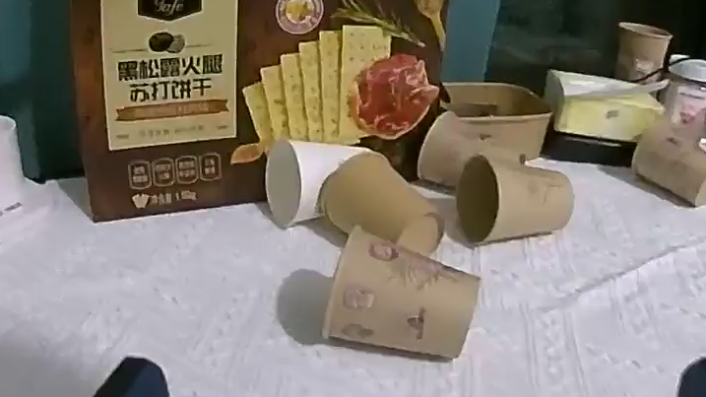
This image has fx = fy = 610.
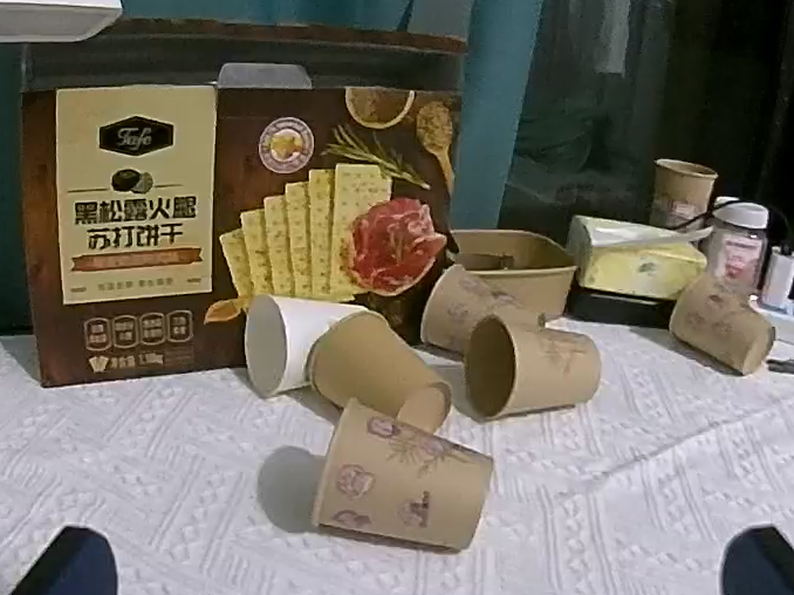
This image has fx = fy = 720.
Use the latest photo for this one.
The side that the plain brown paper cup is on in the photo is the right.
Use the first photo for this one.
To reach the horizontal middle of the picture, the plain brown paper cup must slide left.
